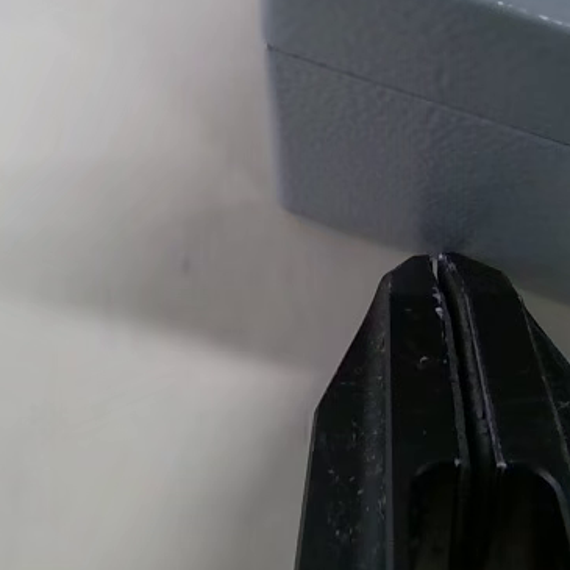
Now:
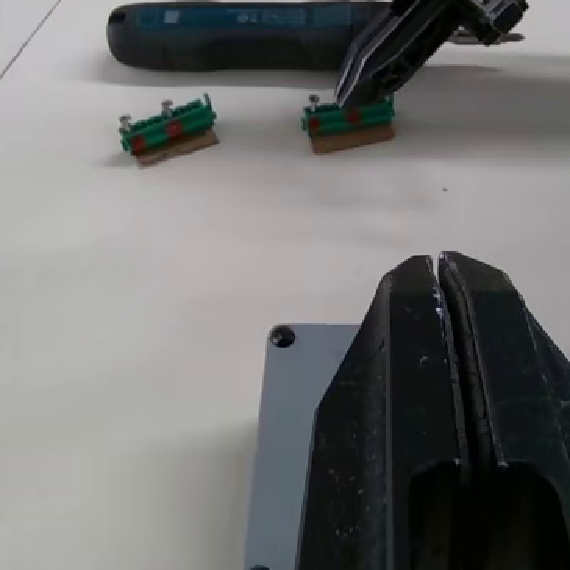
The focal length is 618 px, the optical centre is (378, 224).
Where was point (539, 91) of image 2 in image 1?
out of view
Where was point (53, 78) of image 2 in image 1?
out of view
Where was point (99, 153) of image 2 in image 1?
out of view
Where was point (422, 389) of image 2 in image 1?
on the gripper
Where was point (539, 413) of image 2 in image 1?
on the gripper
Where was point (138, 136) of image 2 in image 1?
out of view
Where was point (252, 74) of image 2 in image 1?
out of view
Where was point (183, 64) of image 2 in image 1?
out of view
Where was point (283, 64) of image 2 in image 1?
out of view
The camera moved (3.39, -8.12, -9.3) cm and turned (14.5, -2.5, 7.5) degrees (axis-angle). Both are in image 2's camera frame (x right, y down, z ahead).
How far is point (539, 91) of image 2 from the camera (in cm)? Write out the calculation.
In image 1: out of view, so can't triangulate
Depth: about 35.0 cm
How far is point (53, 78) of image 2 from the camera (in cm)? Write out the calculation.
In image 1: out of view, so can't triangulate
Depth: about 35.9 cm
